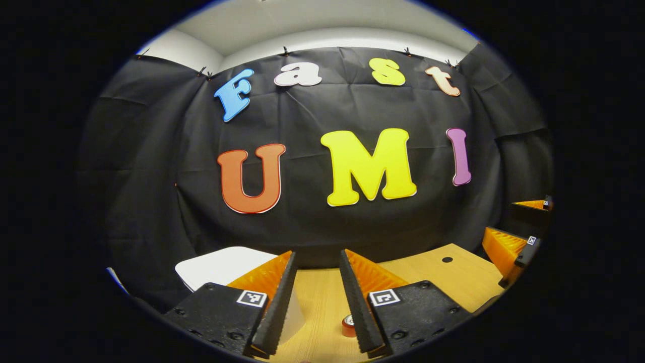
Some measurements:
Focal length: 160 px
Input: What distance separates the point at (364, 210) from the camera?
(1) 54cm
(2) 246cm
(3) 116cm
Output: (1)
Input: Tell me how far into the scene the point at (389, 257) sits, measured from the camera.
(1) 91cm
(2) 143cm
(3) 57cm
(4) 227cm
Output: (3)
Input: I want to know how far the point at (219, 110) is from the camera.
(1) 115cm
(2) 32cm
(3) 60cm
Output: (3)
